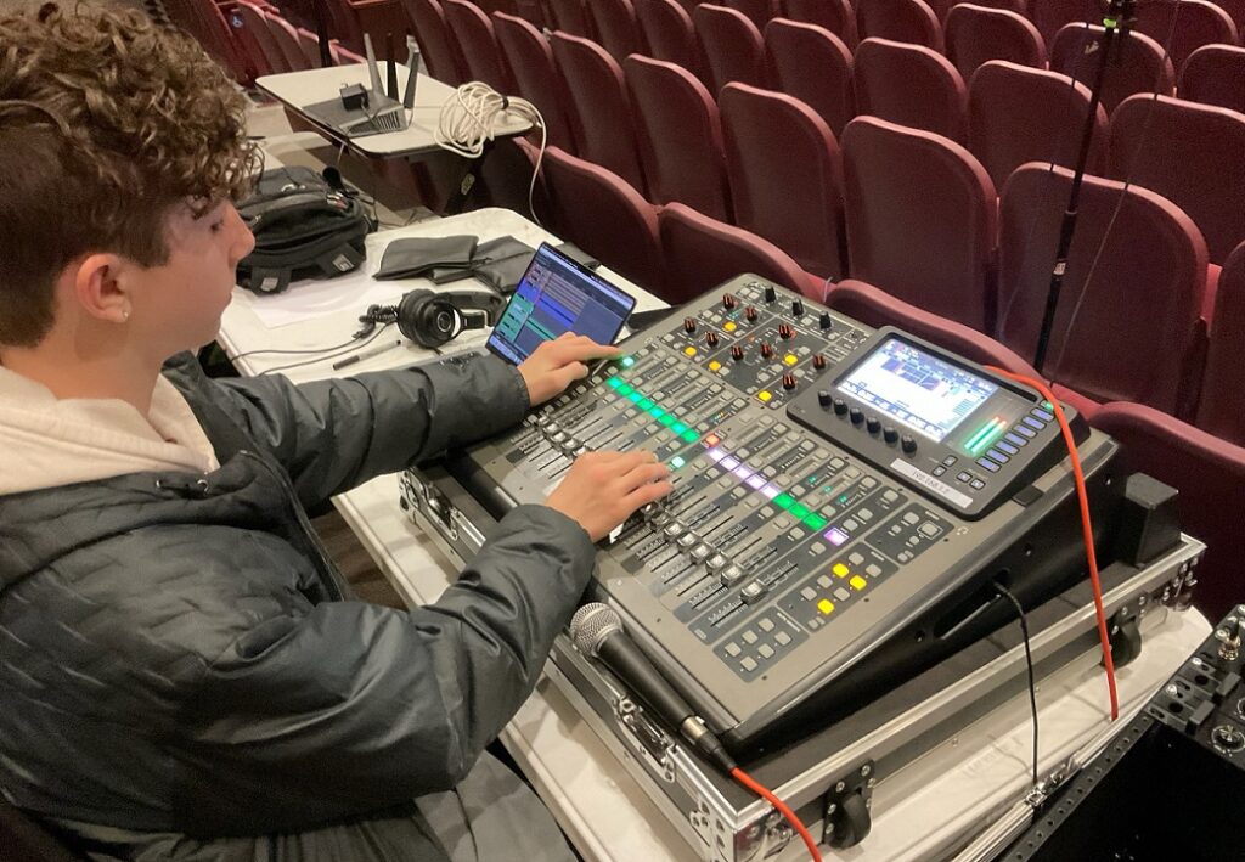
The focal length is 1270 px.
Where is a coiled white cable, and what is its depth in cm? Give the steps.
Pixel: (484, 123)
Endpoints: (446, 101), (542, 158)
Size in the image = √((542 − 446)² + (158 − 101)²) = 112 px
Actual size ≈ 24.7 cm
Distance from the camera = focal length × actual size ÷ size in the image = 1270 × 24.7 ÷ 112 = 280.1 cm
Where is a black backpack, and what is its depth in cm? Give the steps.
Pixel: (300, 230)
Endpoints: (238, 264), (362, 207)
Size in the image = √((362 − 238)² + (264 − 207)²) = 136 px
Actual size ≈ 24.0 cm
Distance from the camera = focal length × actual size ÷ size in the image = 1270 × 24.0 ÷ 136 = 224.1 cm
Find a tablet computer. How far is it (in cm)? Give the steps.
Pixel: (558, 306)
Endpoints: (494, 326), (623, 291)
Size in the image = √((623 − 494)² + (326 − 291)²) = 134 px
Actual size ≈ 18.3 cm
Distance from the camera = focal length × actual size ÷ size in the image = 1270 × 18.3 ÷ 134 = 173.4 cm
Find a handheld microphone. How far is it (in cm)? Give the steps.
Pixel: (641, 676)
Endpoints: (576, 610), (732, 768)
Size in the image = √((732 − 576)² + (768 − 610)²) = 222 px
Actual size ≈ 21.1 cm
Distance from the camera = focal length × actual size ÷ size in the image = 1270 × 21.1 ÷ 222 = 120.7 cm
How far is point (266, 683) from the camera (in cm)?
110.8
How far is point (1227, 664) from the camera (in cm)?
114.6
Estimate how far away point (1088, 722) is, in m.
1.269
